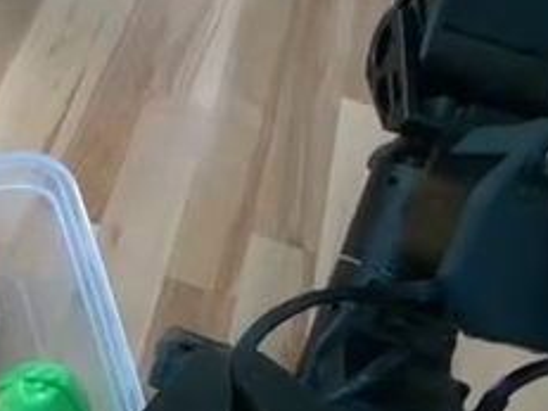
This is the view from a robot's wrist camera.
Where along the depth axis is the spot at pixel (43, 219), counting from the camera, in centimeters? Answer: 42.8 centimeters
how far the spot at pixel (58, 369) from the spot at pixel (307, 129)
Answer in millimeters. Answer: 263 millimeters
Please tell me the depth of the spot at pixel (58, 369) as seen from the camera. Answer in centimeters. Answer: 34.8 centimeters
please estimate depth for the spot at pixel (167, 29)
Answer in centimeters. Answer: 55.3 centimeters
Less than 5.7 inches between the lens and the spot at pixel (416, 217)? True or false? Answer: false
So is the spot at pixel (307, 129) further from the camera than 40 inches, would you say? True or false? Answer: false
